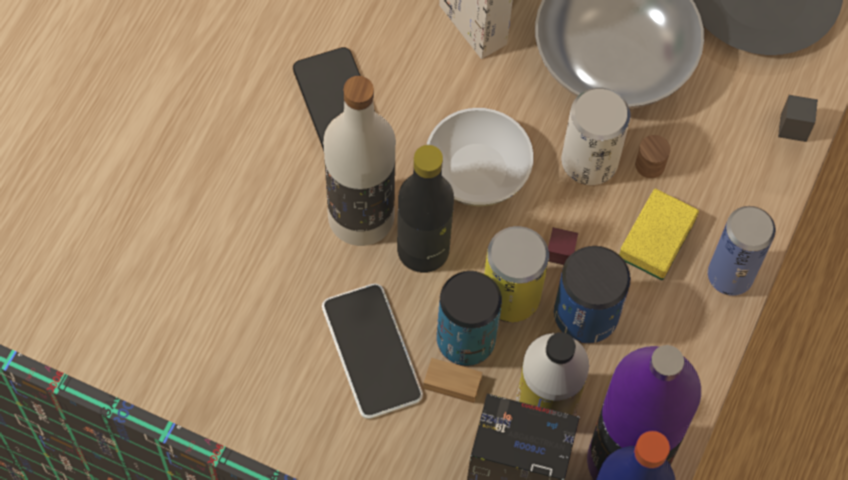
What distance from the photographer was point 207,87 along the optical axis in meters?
2.210

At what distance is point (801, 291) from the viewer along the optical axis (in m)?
3.080

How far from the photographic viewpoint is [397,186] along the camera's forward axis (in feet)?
7.095

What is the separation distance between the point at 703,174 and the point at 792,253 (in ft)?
3.207

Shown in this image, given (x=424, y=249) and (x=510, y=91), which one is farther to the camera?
(x=510, y=91)

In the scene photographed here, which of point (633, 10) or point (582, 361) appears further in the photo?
point (633, 10)

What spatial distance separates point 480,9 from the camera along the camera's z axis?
84.47 inches

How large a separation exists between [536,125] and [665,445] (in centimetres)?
57.9

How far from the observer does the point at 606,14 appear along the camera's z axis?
2.256m

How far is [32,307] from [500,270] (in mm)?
529

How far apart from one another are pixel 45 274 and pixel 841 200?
5.041 feet

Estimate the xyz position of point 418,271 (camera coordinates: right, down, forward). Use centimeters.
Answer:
(-0.6, 3.6, 211.6)

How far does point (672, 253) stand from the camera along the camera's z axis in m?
2.105

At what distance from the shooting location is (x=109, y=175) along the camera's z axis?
2160mm

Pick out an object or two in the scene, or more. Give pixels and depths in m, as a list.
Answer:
- bottle (646, 403): 1.786 m

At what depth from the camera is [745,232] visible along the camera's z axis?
2.001 metres

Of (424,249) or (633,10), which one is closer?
(424,249)

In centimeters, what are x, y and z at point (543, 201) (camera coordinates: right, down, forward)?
(13.7, -4.4, 215.9)
